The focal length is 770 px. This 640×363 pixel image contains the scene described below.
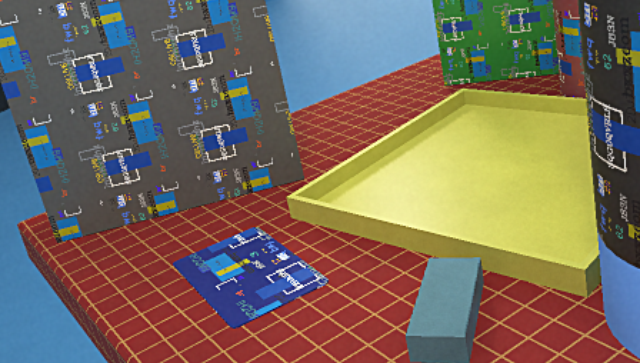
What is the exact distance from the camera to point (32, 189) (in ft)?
8.991

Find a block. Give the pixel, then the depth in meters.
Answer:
(446, 312), 0.319 meters

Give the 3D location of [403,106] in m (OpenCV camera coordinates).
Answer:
(0.065, -0.059, 0.595)

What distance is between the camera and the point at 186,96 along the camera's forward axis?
0.468 metres

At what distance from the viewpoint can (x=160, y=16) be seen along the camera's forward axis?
0.447 m

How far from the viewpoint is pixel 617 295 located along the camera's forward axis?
0.293 meters

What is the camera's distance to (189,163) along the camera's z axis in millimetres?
484

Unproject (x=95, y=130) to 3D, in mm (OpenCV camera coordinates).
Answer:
(-137, -31, 465)

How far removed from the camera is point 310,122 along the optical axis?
0.604 metres

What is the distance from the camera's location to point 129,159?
0.476m

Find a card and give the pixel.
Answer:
(249,276)

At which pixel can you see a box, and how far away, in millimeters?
[129,36], 448 millimeters

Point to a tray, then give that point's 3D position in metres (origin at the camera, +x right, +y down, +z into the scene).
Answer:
[476, 187], at (0.089, 0.003, 0.438)

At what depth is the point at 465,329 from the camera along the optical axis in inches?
12.05
